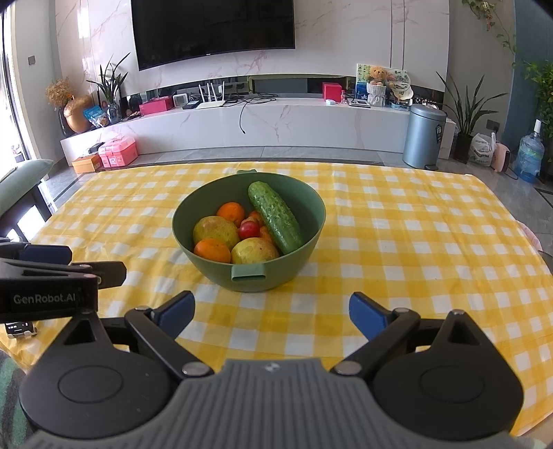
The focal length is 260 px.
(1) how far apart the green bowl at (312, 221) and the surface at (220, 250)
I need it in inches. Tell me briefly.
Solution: Approximately 5 inches.
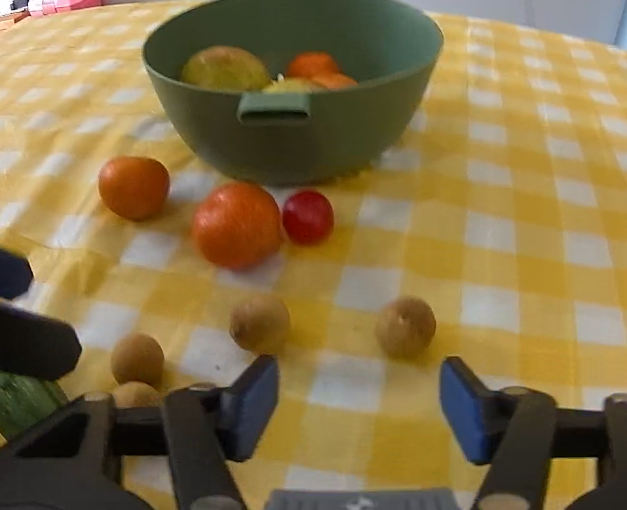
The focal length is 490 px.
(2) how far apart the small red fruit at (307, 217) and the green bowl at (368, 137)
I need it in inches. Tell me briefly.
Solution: Approximately 2 inches.
